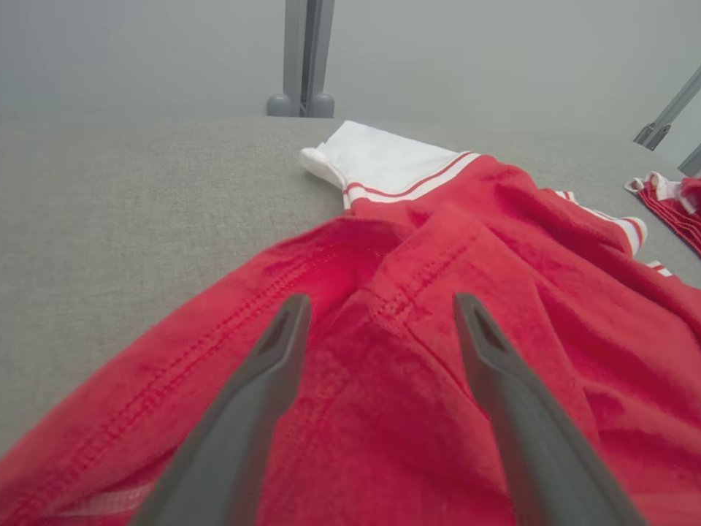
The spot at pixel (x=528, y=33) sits 61 cm from the camera.
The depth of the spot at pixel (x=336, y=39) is 54 cm.
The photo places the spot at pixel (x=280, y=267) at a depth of 14 cm.
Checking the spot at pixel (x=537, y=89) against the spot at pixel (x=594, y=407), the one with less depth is the spot at pixel (x=594, y=407).
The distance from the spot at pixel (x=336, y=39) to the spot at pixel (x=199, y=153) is 40 cm.
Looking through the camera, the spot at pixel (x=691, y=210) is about 30 cm away.
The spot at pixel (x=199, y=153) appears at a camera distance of 25 cm.
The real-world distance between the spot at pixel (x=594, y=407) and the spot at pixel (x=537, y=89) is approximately 77 cm.
